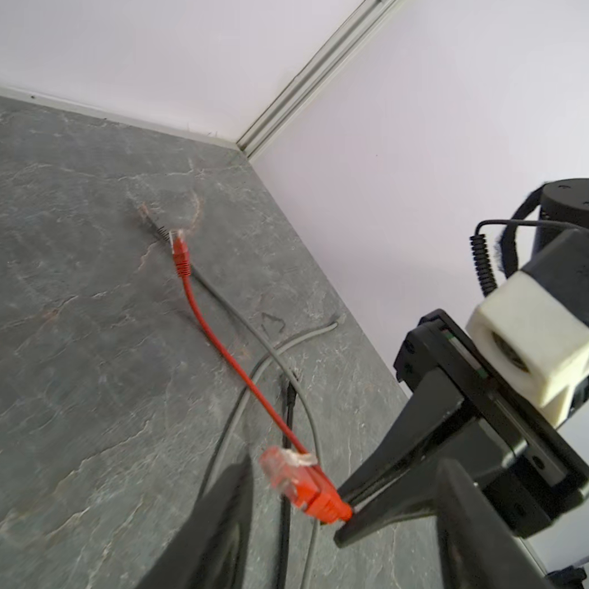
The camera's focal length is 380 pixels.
Input: Along the line the hand is pointing, how far ahead of the fingertips does the red plug located at (302, 481) lie? Give it in millimeters.
Output: about 19mm
Input: Which way is the red plug located at (302, 481) from the fingertips, left or right, and how far? Give it in millimeters.
Output: 10mm to the left
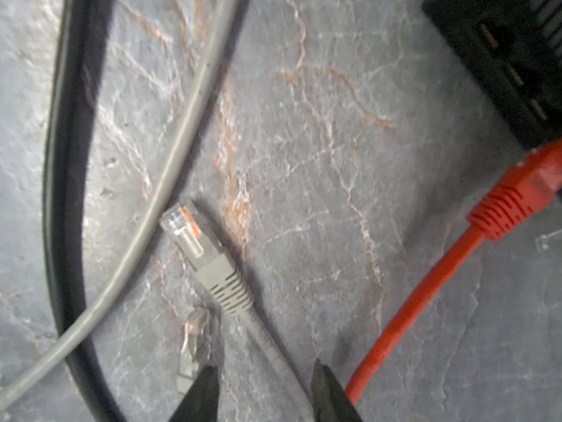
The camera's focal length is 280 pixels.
Input: Along the line the hand is pointing, how far ahead of the fingertips does the red plug located at (529, 184) lie? Give it in millimeters.
Output: about 21mm
Input: Which way is the red plug located at (529, 184) from the fingertips, left or right, and how far? Give it in millimeters.
Output: 86mm to the right
